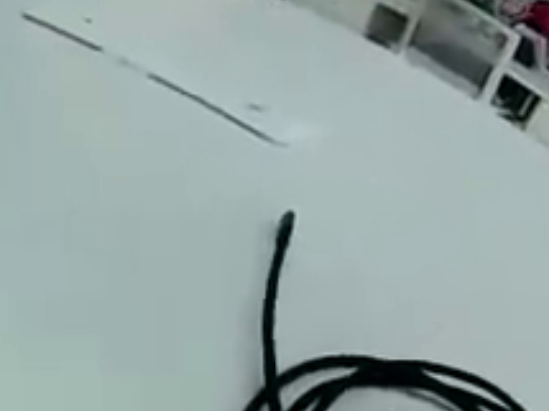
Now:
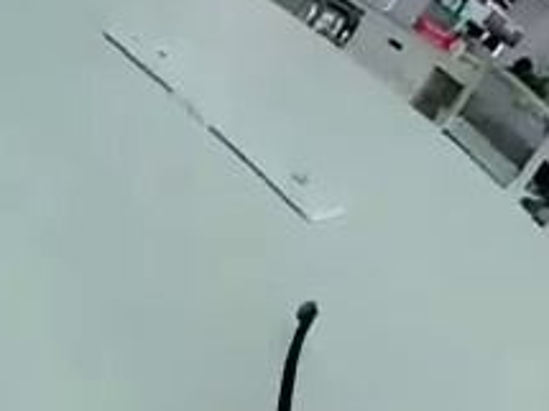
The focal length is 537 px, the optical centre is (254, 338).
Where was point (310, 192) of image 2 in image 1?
[271, 118]
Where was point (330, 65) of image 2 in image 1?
[271, 10]
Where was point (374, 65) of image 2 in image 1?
[315, 7]
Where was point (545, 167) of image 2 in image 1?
[506, 80]
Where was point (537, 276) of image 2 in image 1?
[526, 174]
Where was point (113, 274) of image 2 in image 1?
[69, 228]
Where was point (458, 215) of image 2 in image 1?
[432, 126]
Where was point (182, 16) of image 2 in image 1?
out of view
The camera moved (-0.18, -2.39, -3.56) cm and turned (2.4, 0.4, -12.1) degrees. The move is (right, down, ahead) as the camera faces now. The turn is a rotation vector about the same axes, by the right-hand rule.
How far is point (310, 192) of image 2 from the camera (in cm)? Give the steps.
Match in image 1: (271, 118)
Lens distortion: too large to triangulate
Depth ≈ 42.4 cm
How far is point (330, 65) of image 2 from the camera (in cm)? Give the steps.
Match in image 1: (271, 10)
Lens distortion: too large to triangulate
Depth ≈ 78.7 cm
